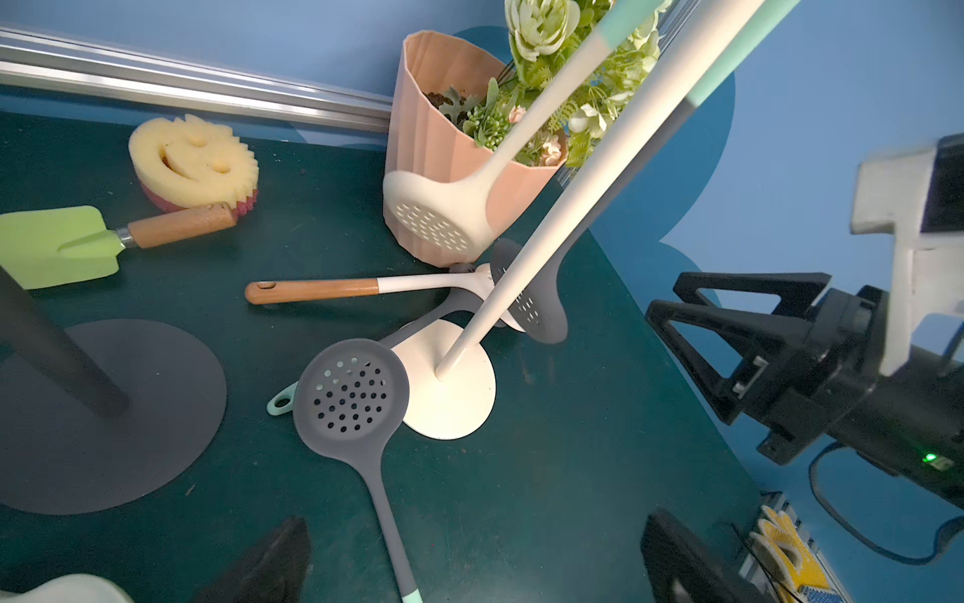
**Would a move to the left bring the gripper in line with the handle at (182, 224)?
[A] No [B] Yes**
[B] Yes

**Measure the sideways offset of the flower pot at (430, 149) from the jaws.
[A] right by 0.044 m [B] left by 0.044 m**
[B] left by 0.044 m

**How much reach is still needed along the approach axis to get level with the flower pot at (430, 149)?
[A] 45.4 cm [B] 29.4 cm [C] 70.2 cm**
[B] 29.4 cm

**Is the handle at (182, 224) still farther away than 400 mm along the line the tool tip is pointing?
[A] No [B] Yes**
[A] No

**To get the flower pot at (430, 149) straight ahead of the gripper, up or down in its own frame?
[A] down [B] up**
[B] up

